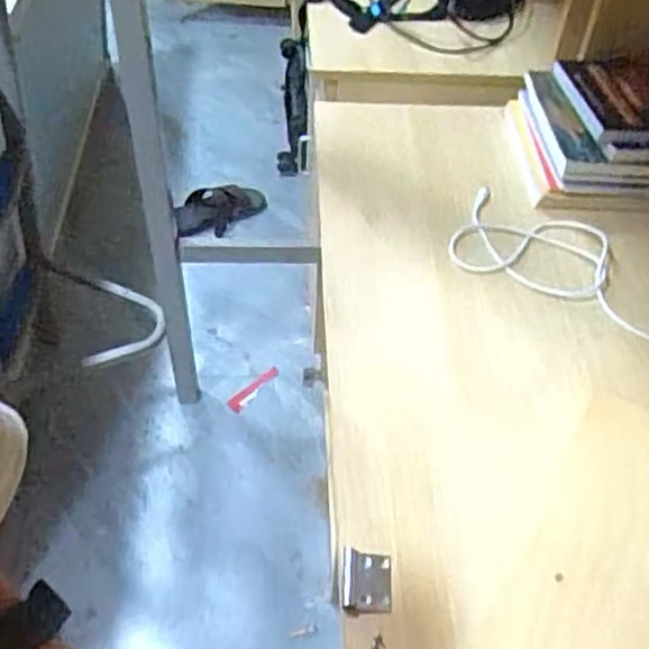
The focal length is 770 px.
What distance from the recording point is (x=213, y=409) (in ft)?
5.126

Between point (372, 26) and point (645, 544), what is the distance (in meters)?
0.867

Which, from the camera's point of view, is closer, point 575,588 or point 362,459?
point 575,588

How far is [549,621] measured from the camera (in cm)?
58.8

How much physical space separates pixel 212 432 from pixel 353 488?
2.962 ft

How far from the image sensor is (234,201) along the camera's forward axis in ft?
6.438

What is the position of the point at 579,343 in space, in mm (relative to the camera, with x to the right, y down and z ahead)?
(268, 19, 798)

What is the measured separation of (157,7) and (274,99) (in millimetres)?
635

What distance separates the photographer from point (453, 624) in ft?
1.932

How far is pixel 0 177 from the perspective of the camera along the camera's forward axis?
1.351m

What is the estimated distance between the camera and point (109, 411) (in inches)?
60.79

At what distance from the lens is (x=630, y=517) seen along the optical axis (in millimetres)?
637

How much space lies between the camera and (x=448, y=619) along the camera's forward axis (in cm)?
59.2

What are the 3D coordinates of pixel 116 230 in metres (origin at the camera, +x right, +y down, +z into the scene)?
(-0.414, -0.187, 1.546)

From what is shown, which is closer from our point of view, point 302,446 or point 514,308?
point 514,308

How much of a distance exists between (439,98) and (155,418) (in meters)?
0.839

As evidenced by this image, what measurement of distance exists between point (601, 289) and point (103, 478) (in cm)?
101.7

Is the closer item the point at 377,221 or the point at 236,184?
the point at 377,221

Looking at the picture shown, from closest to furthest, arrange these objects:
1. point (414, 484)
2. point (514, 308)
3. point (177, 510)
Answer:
point (414, 484) → point (514, 308) → point (177, 510)

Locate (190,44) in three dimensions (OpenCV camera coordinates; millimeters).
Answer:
(-430, -898, 2453)

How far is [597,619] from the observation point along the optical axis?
0.589 metres

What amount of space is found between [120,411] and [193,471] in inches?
7.70

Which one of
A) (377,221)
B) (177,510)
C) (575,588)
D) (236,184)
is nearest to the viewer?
(575,588)
